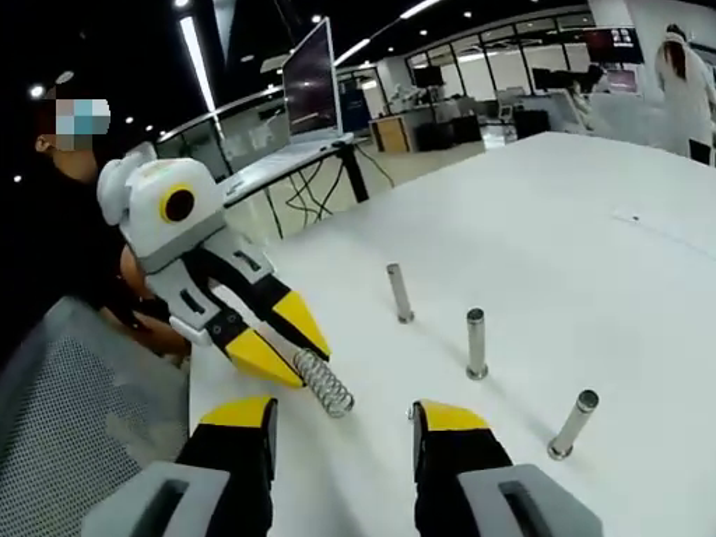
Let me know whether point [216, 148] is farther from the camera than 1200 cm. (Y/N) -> N
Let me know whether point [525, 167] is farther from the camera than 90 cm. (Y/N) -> N
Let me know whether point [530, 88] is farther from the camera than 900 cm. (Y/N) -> N
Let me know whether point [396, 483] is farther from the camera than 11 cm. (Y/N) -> Y
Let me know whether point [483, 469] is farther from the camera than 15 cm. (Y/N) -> N
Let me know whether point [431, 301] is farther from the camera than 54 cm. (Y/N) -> N
